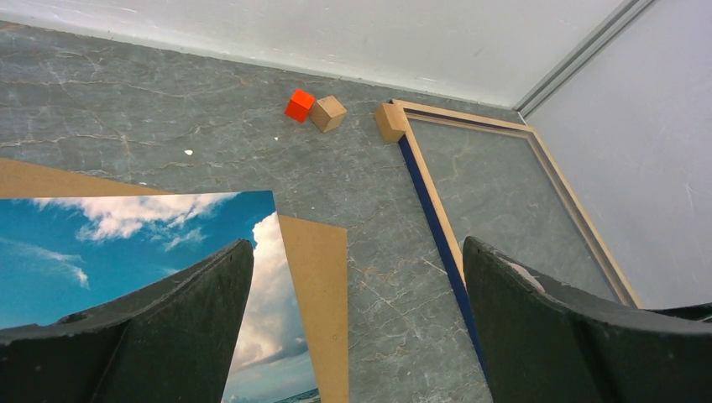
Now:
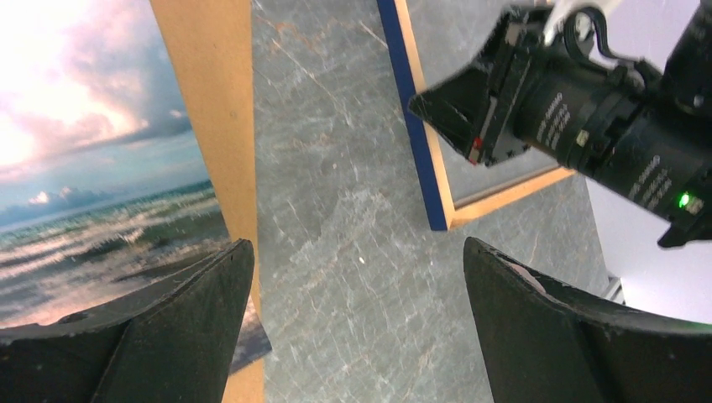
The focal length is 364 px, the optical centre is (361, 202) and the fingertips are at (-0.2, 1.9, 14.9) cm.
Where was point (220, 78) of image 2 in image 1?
[327, 312]
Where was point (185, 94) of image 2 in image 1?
[305, 326]
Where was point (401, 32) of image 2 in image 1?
[454, 261]
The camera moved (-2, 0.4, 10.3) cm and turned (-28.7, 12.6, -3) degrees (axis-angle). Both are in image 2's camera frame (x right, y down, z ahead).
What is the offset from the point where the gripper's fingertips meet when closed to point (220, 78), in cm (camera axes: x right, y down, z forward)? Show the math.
Same point in image 1: (327, 312)
Lens distortion: small
With the camera's turn undone = (327, 312) rotated by (28.7, -12.6, 3) degrees = (242, 121)
Disparity in y = 121 - 78 = 43 px
Pixels from centre = 121 - 202 = -81 px
Depth = (focal length × move down - pixels from centre × move ahead) / disparity = (364 × 0.4 - (-81) × 10.3) / 43 = (145.6 - (-834.3)) / 43 = 979.9 / 43 = 22.8 cm
Right of the camera = (x - centre x) × depth / focal length = (220 - 361) × 22.8 / 364 = -8.8 cm
Down from the camera = (y - centre y) × depth / focal length = (78 - 202) × 22.8 / 364 = -7.8 cm
From the fingertips = (right, down, depth) - fingertips = (-8.8, -7.8, 22.8) - (-0.2, 1.9, 14.9) = (-8.6, -9.7, 7.9) cm
Between the fingers? no
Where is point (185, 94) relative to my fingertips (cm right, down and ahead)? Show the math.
Same point in image 1: (305, 326)
Lens distortion: small
With the camera's turn undone = (305, 326) rotated by (28.7, -12.6, 3) degrees = (219, 134)
Disparity in y = 134 - 94 = 40 px
Pixels from centre = 134 - 202 = -68 px
Depth = (focal length × move down - pixels from centre × move ahead) / disparity = (364 × 0.4 - (-68) × 10.3) / 40 = (145.6 - (-700.4)) / 40 = 846 / 40 = 21.1 cm
Right of the camera = (x - centre x) × depth / focal length = (185 - 361) × 21.1 / 364 = -10.2 cm
Down from the camera = (y - centre y) × depth / focal length = (94 - 202) × 21.1 / 364 = -6.3 cm
From the fingertips = (right, down, depth) - fingertips = (-10.2, -6.3, 21.1) - (-0.2, 1.9, 14.9) = (-10.0, -8.2, 6.2) cm
Between the fingers? no
